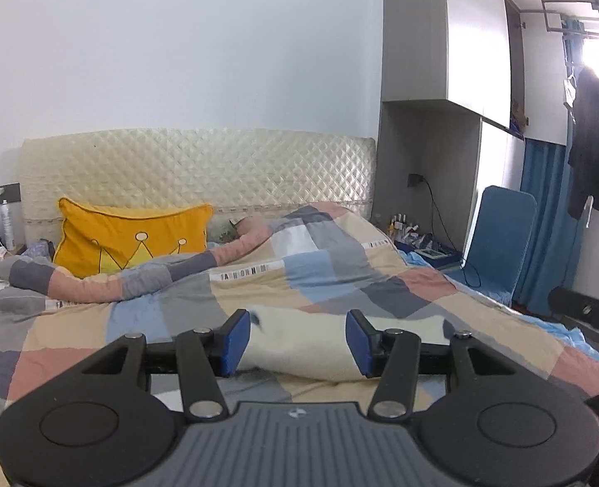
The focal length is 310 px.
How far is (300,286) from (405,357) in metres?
0.910

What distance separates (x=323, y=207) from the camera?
1.423 m

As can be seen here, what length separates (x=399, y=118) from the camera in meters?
1.711

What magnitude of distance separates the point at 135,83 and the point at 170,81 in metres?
0.171

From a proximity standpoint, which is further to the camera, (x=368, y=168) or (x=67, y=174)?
(x=368, y=168)

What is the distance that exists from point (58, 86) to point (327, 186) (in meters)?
1.467

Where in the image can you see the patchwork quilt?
[133, 328]

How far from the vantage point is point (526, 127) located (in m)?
1.739

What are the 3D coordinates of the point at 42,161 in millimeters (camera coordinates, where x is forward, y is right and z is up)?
(972, -1119, 359)

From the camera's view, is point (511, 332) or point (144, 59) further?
point (144, 59)

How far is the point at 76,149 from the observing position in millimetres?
1039

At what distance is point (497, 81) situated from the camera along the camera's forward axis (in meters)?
1.413

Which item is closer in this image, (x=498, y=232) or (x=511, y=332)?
(x=511, y=332)

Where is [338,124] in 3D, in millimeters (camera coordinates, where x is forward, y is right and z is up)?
(1622, 213, 656)

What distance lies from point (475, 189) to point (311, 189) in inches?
37.47

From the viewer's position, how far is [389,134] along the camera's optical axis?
1.717m

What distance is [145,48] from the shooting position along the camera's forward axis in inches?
43.09

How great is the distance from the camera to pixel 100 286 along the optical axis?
2.616ft

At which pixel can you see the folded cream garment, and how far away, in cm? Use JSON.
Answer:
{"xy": [299, 341], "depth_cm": 61.9}
